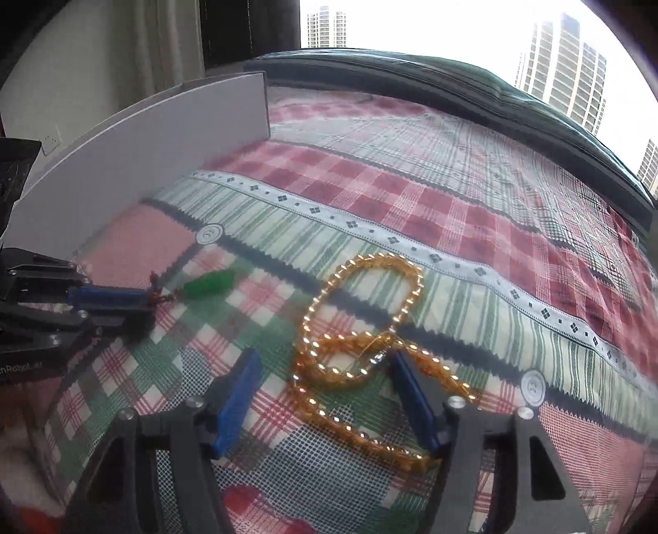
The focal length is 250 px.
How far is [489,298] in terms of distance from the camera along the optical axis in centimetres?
13.5

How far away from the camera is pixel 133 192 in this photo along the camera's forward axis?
0.676 feet

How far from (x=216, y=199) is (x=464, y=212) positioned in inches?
8.85

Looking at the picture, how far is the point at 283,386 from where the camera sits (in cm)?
11.2

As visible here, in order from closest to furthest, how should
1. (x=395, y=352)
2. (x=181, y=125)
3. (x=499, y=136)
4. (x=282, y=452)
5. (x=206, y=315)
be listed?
1. (x=282, y=452)
2. (x=395, y=352)
3. (x=206, y=315)
4. (x=181, y=125)
5. (x=499, y=136)

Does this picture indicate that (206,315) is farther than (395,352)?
Yes

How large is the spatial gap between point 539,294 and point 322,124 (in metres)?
0.354

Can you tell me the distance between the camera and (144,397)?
4.03 inches

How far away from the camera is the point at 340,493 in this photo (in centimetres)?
8.0

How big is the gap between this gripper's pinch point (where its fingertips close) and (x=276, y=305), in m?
0.039

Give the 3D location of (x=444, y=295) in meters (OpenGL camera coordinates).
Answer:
(0.072, -0.007, -0.140)

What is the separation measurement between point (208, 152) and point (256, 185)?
4.16 inches

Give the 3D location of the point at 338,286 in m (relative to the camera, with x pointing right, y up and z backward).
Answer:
(0.008, -0.002, -0.148)

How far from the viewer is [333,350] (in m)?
0.124

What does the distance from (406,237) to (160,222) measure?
0.209 meters

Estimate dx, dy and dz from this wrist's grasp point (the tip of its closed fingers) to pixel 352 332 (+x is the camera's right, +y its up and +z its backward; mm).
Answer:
(13, 11, 0)

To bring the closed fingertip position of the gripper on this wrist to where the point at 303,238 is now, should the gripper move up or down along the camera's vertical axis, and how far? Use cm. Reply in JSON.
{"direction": "up", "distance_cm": 6.8}

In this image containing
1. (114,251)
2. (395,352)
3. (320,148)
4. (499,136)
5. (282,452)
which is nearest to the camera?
(282,452)

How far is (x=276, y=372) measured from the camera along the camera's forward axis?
11.6 cm

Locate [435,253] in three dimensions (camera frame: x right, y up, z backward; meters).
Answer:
(0.077, 0.021, -0.164)

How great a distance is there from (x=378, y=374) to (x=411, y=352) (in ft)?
0.067

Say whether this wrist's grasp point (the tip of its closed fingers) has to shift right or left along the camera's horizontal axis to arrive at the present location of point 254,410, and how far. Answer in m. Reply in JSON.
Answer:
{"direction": "left", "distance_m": 0.034}

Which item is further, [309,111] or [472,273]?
[309,111]

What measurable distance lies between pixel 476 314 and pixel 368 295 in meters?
0.067

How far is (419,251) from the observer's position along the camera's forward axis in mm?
165

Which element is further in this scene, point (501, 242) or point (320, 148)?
point (320, 148)

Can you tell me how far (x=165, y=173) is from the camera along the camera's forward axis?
0.224 m
